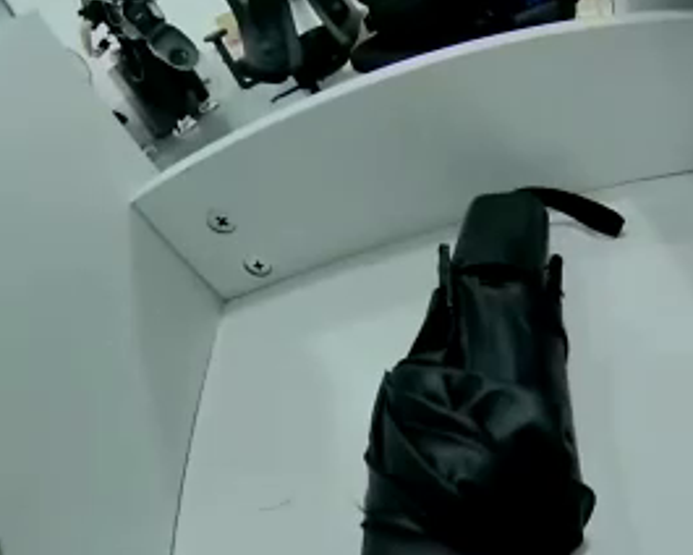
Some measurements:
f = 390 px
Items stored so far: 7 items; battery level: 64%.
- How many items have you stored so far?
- I have stored 7 items so far.
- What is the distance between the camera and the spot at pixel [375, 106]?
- 6.3in.
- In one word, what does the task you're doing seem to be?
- Grasping
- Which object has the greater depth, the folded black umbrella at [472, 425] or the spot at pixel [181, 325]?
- The spot at pixel [181, 325].
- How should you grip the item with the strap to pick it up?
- Firmly around its handle end.
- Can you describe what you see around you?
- A folded black umbrella with a wrist strap lies on a white surface with raised white panels around it. Two cross-head screws are visible on the curved panel. Beyond it there are dark office chairs and, at the upper left, some dark equipment on the floor.
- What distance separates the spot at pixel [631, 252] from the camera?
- 5.4in.
